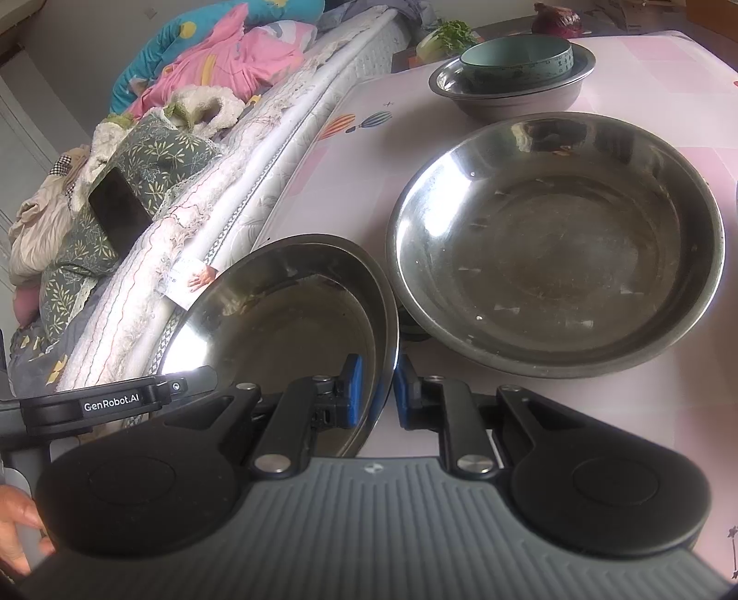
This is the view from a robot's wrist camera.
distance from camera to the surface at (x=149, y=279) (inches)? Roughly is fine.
12 in
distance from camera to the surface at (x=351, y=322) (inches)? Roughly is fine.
7 in
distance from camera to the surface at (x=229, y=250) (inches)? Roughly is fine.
18 in
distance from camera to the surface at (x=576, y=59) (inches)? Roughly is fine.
9 in
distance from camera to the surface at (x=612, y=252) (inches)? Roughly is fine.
6 in
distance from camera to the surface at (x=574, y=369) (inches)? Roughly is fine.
4 in
